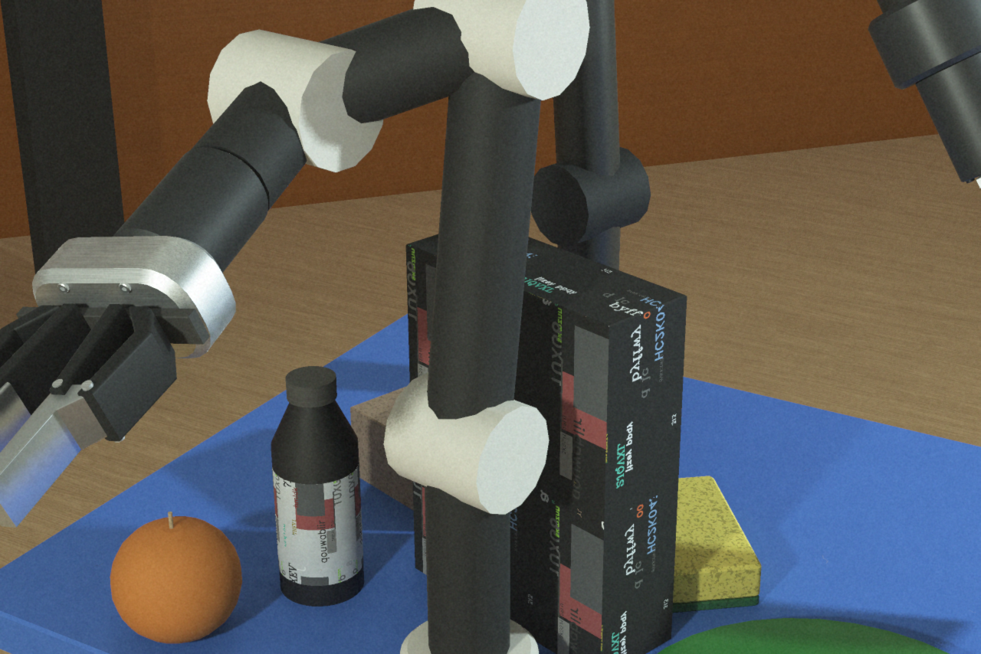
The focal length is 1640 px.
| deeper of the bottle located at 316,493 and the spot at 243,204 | The bottle located at 316,493. |
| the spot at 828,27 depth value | 430.3 cm. |
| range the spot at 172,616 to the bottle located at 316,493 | 10.9 cm. |
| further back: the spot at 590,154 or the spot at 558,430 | The spot at 590,154. |
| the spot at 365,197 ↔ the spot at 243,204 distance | 337.4 cm. |
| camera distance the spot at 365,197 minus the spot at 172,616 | 314.5 cm. |
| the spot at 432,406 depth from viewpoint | 83.7 cm. |
